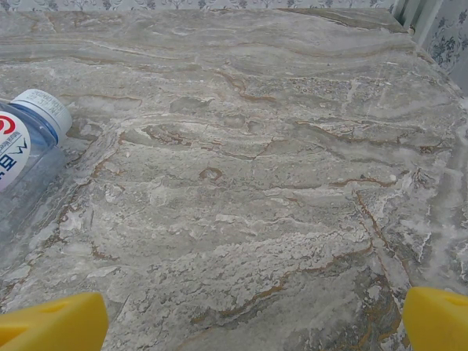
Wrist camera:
Operator: Which side would I find the bottle at column 34, row 121 on relative to my fingers, left or right?
Robot: That's left.
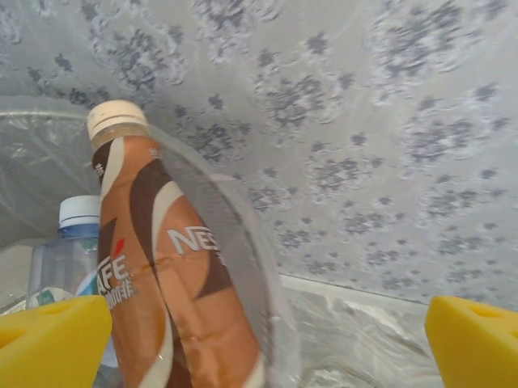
Operator: Which side would I find the bottle at column 184, row 335 on relative to my fingers, left or right?
Robot: That's left.
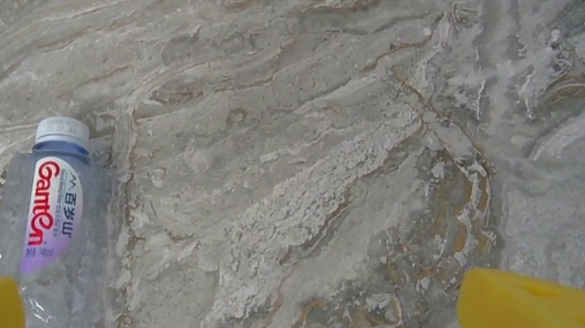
Operator: Which side would I find the purple-red label at column 55, row 205 on relative to my fingers, left or right?
Robot: That's left.
